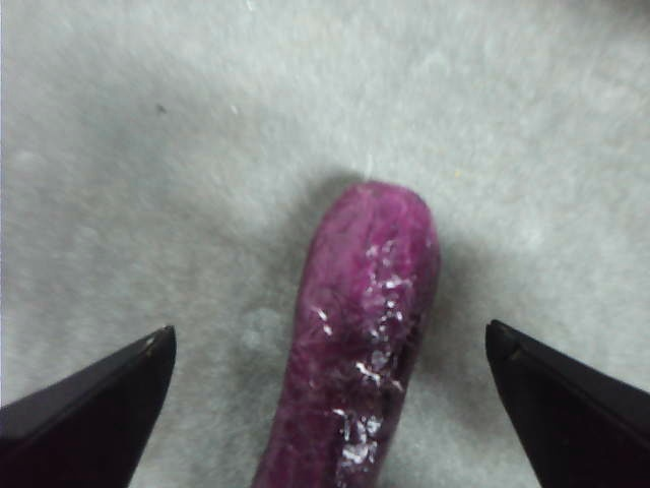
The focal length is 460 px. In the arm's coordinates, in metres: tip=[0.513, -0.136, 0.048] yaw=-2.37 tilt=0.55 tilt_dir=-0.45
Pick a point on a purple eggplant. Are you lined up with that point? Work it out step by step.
Purple eggplant: at (367, 292)
Where the gripper would land: (332, 338)
Gap right in the image ≈ 0.011 m
Gap up in the image ≈ 0.013 m
Image right, in the arm's axes = (cos(yaw), sin(yaw)) = (cos(-2.37), sin(-2.37)) = (-0.717, -0.697)
Image up, in the arm's axes = (-sin(yaw), cos(yaw)) = (0.697, -0.717)
Move = gap right × image right + gap up × image up = 0.011 × (-0.717, -0.697) + 0.013 × (0.697, -0.717) = (0.001, -0.017) m
Goal = tip + move = (0.513, -0.136) + (0.001, -0.017) = (0.514, -0.153) m
Distance to move = √(0.001² + (-0.017)²) = 0.017 m
Lined up (within 0.02 m)? 0.017 < 0.02, so yes
